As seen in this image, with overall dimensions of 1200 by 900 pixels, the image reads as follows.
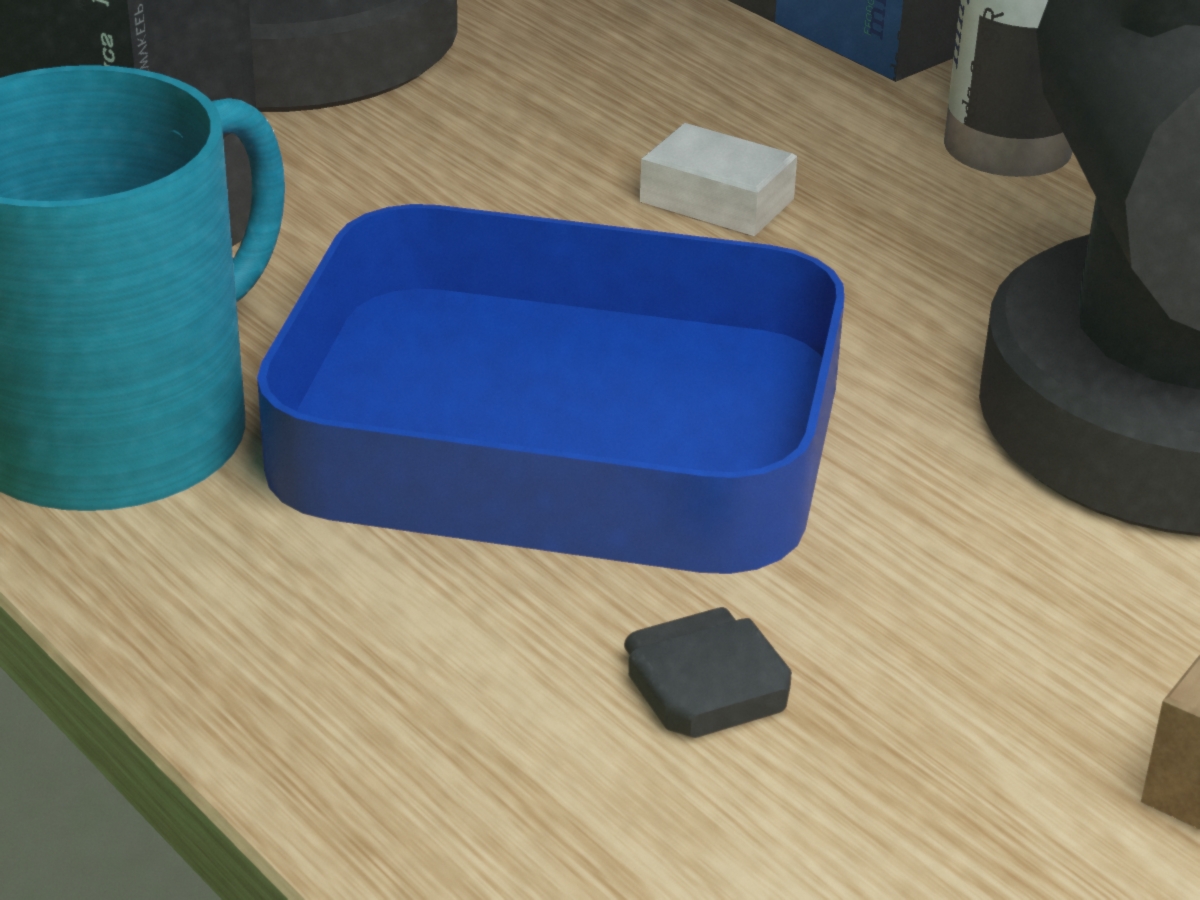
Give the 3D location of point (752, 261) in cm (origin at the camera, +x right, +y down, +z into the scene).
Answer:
(4.7, -5.8, 72.0)

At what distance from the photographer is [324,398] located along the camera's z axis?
69.7 cm

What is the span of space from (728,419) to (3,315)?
21.1cm

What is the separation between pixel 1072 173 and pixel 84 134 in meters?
0.352

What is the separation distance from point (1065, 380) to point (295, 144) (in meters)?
0.311

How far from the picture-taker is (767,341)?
28.67 inches

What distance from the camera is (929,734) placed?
58.7cm

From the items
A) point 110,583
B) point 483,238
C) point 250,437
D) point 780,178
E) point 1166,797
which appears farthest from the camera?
point 780,178

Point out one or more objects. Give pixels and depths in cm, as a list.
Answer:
- mug (123, 283): 61.6 cm
- plug (707, 672): 58.9 cm

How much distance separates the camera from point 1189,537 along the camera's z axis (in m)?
0.656

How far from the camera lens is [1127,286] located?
0.650m

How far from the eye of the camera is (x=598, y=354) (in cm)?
72.0

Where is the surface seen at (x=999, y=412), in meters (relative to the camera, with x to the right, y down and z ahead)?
(0.116, -0.011, 0.680)

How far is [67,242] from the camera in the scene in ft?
1.983

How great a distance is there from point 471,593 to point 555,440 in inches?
2.80

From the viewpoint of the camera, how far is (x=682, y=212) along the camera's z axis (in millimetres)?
795

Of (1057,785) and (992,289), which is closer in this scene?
(1057,785)

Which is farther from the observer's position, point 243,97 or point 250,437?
point 243,97
